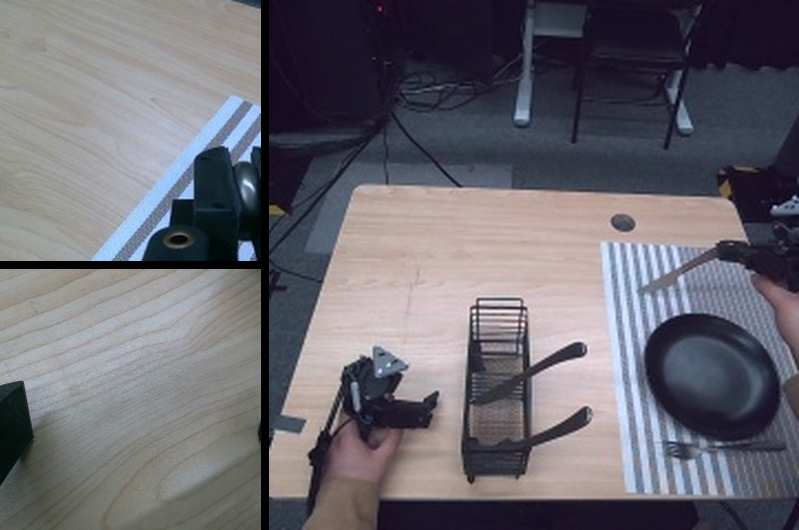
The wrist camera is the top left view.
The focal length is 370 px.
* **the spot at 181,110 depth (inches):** 14.8
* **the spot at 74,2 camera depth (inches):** 21.5
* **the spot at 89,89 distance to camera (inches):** 16.9
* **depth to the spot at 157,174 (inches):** 13.3
